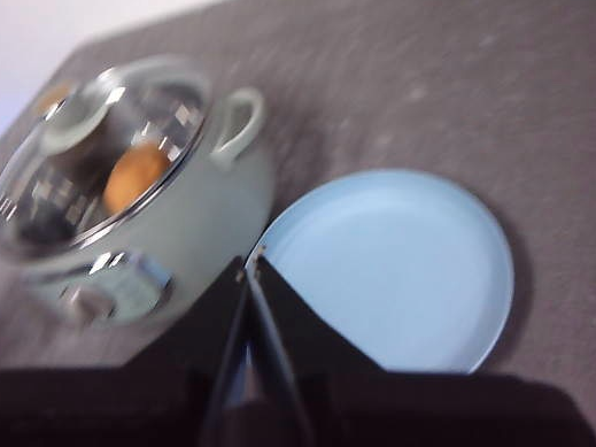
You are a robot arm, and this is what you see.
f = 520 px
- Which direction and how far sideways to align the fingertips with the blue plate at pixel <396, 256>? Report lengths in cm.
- Right: 11.3 centimeters
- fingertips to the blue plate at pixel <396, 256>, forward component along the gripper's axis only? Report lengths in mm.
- 230 millimeters
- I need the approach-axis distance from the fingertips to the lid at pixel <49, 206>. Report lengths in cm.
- 34.4 centimeters
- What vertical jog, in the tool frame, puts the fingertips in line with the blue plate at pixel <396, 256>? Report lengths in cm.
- Down: 13.3 centimeters
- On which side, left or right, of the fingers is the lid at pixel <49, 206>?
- Left
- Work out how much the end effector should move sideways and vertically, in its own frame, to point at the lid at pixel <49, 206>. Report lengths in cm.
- Left: 19.3 centimeters, down: 14.4 centimeters
